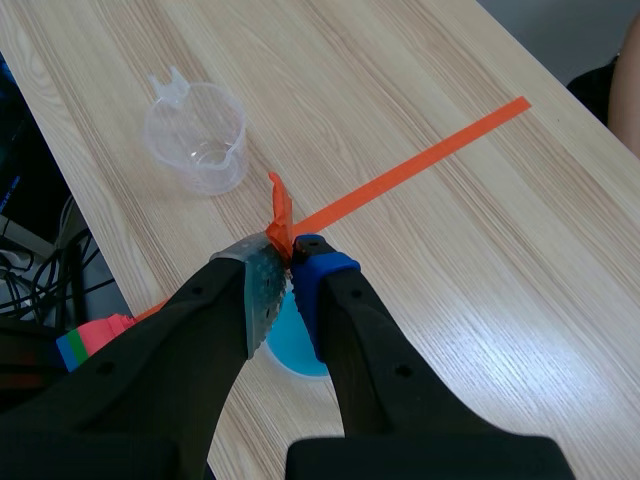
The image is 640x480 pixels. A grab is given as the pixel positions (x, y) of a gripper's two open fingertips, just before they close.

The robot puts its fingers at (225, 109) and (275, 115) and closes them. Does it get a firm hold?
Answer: No

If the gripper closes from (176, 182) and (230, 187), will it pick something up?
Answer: No

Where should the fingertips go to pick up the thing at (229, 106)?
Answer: [[135, 162], [186, 158]]

